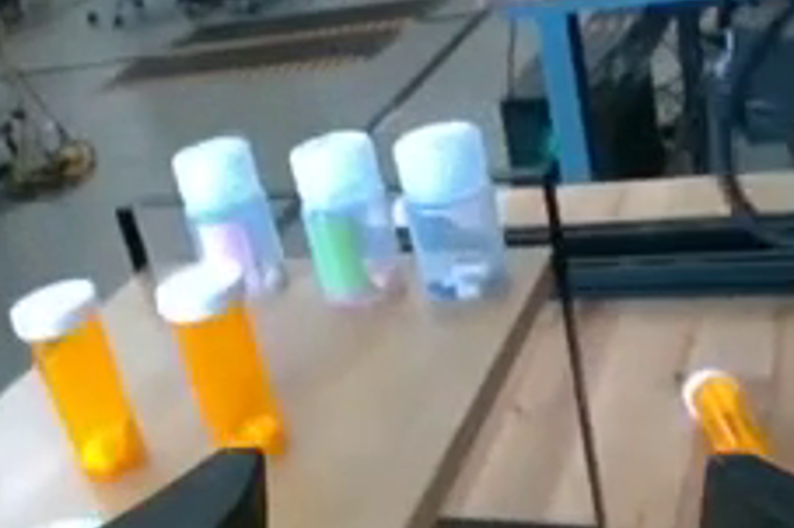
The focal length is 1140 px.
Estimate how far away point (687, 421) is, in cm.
58.4
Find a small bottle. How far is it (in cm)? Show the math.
Pixel: (445, 148)
Endpoints: (434, 124), (469, 299)
Apparent span = sqrt((469 - 434)^2 + (299 - 124)^2) = 178 px
Physical span: about 6.7 cm
Depth = focal length * physical span / apparent span = 1140 * 6.7 / 178 = 42.9 cm
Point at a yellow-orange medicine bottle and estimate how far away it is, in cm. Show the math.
Pixel: (57, 316)
Endpoints: (48, 289), (106, 476)
Apparent span = sqrt((106 - 48)^2 + (476 - 289)^2) = 196 px
Physical span: about 6.4 cm
Depth = focal length * physical span / apparent span = 1140 * 6.4 / 196 = 37.2 cm
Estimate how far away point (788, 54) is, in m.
0.55
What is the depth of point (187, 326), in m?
0.34
